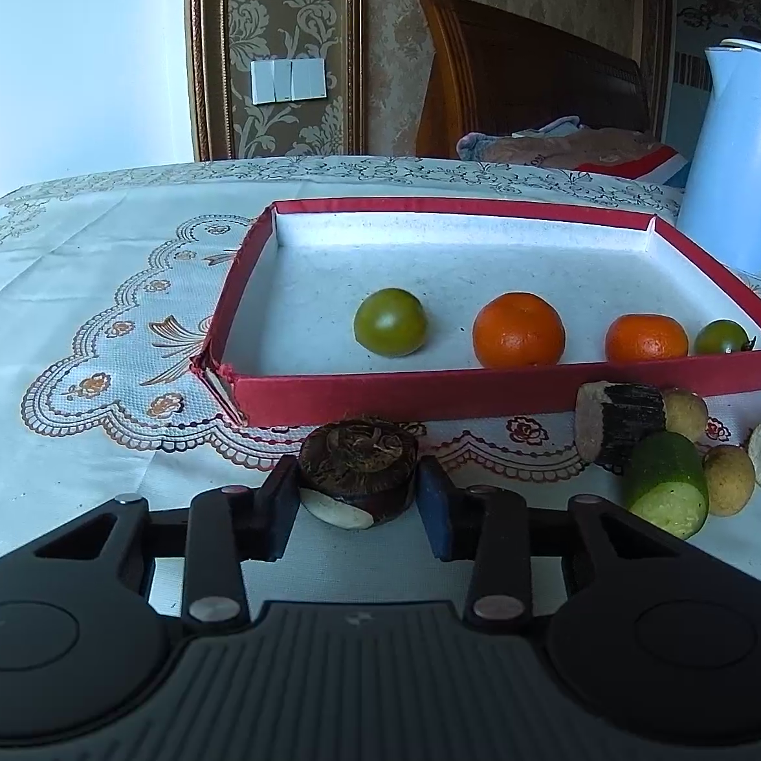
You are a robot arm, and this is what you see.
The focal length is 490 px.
Can the hand, opened 2 inches, get around the green fruit at pixel (x=389, y=324)?
A. No B. Yes
=> B
depth of the orange at pixel (x=519, y=330)
A. 1.5 inches B. 8.1 inches C. 4.6 inches D. 2.6 inches
=> B
From the camera's point of view, is the blue kettle or the green fruit at pixel (x=389, y=324) farther away?
A. the blue kettle B. the green fruit
=> A
how far away is the blue kettle at pixel (x=752, y=195) from the green fruit at pixel (x=389, y=324)
A. 7.9 inches B. 16.0 inches
=> B
